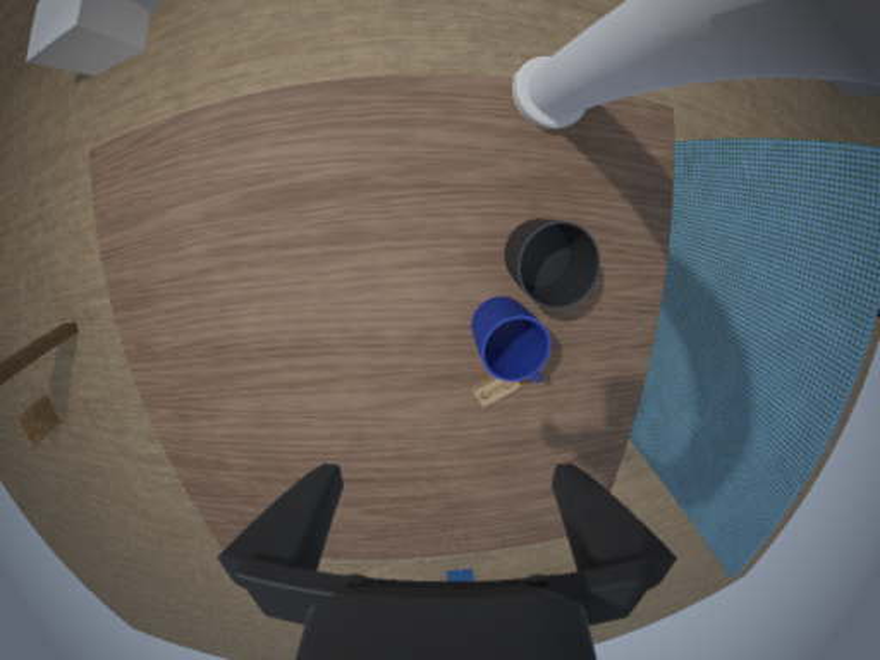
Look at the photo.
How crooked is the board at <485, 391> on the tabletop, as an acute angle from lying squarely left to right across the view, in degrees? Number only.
30
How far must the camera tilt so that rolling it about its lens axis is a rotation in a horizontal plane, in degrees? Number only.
23
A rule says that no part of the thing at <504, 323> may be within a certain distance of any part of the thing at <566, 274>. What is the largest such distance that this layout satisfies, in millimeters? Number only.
14
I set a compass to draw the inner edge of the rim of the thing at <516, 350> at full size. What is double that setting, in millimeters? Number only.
72
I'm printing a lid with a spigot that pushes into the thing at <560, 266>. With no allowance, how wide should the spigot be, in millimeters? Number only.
91
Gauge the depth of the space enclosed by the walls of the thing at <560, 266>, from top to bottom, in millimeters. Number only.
68
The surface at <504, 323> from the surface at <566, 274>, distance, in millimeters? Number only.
101
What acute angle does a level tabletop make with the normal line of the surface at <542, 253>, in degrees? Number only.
90
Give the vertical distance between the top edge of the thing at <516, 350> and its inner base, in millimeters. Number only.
76
